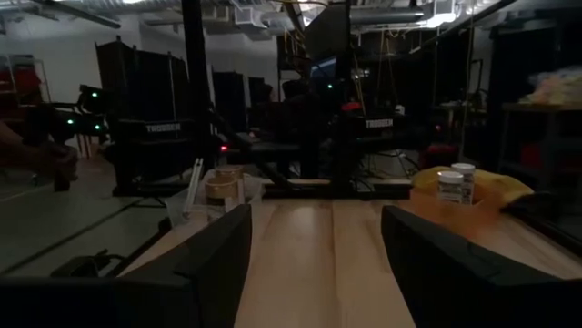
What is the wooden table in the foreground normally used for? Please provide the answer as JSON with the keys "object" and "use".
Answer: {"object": "wooden table", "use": "supporting objects and providing a flat surface to work on"}
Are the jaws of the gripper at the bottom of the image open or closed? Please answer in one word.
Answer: Open
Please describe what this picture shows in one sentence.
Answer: The picture shows a dimly lit workshop or laboratory seen from behind a black two-fingered gripper, with a wooden tabletop holding containers on its left and right sides and dark equipment in the background.
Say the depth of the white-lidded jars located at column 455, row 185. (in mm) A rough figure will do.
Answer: 549 mm
